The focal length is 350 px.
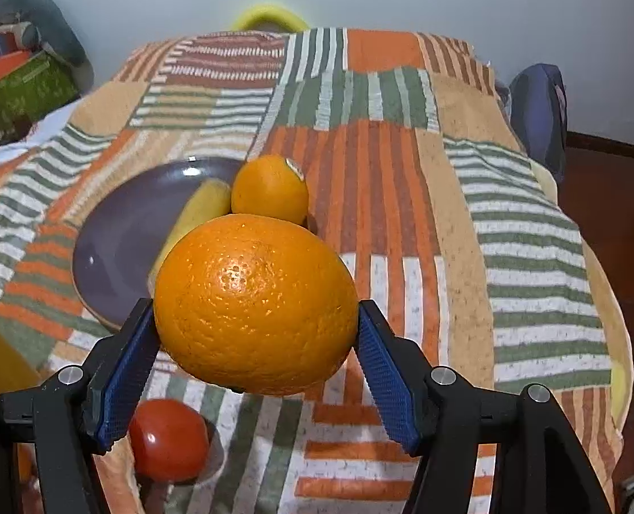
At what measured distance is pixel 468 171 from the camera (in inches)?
12.57

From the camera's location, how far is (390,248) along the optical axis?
261mm

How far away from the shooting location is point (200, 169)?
31.1 centimetres

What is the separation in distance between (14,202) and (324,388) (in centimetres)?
38.5

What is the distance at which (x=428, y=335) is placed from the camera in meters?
0.218

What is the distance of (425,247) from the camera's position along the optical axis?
10.25 inches

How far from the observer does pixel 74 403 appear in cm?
6.0

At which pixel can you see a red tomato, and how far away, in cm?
(168,446), 14.1 cm

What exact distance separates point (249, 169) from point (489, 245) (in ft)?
0.646

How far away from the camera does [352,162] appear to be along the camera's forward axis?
0.330 metres

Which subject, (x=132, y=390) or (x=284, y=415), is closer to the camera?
(x=132, y=390)

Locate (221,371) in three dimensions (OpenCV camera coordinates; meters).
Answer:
(-0.025, 0.031, 0.089)

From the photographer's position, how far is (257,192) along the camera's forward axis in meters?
0.238

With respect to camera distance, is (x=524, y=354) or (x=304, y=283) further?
(x=524, y=354)

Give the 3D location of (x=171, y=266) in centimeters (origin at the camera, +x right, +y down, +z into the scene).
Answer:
(-4.2, 0.3, 9.6)

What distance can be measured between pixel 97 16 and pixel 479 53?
1.590 m

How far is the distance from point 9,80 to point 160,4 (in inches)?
28.01

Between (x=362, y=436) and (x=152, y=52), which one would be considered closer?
(x=362, y=436)
